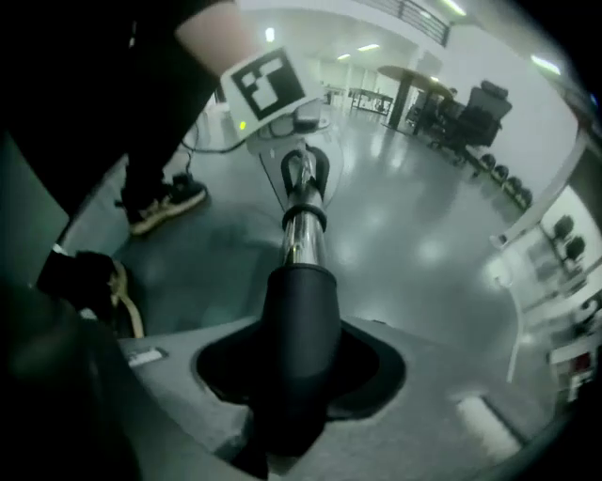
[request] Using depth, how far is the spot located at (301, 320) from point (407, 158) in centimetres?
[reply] 108.4 centimeters
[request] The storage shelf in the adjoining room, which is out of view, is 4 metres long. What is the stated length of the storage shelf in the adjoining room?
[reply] 4 metres
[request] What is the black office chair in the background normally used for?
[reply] It is normally used for sitting, typically at a desk.
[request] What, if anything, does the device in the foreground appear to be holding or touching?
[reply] It appears to be in contact with a tubular object that has a black section and a shiny metallic section.
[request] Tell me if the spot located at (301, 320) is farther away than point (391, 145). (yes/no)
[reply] no
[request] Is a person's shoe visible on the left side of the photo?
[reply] Yes, a shoe is visible on the left side of the photo.
